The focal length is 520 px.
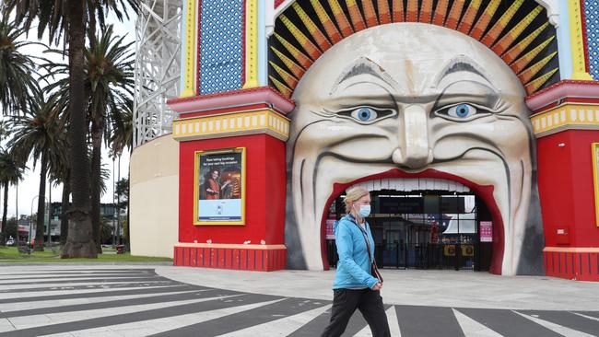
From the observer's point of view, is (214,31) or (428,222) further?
(428,222)

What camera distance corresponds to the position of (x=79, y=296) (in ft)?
32.1

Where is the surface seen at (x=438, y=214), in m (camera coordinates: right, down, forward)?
(6.27, 2.06, 23.69)

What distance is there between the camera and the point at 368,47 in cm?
1820

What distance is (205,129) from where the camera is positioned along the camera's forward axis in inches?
725

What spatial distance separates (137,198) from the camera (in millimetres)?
27156

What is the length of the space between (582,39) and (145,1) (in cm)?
2343

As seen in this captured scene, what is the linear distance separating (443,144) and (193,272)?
29.9 feet

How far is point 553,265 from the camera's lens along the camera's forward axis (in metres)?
16.4

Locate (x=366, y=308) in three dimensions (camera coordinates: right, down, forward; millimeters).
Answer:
(623, 1311, 4887)

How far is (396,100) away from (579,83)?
18.2 ft

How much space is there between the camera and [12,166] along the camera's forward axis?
54.7m

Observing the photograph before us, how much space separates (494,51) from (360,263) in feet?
51.1

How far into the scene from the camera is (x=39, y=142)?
41281mm

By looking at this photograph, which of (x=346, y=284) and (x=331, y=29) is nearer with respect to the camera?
(x=346, y=284)

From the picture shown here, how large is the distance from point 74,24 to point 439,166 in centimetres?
1658

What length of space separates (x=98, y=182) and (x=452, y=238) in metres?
20.2

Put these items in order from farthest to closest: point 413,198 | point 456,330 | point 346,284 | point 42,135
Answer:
point 42,135 > point 413,198 > point 456,330 > point 346,284

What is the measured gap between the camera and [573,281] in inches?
595

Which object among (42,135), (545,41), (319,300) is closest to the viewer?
(319,300)

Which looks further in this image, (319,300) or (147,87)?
(147,87)

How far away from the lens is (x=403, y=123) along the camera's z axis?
17391mm

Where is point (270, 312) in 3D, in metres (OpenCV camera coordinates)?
(-0.46, 2.28, 8.27)
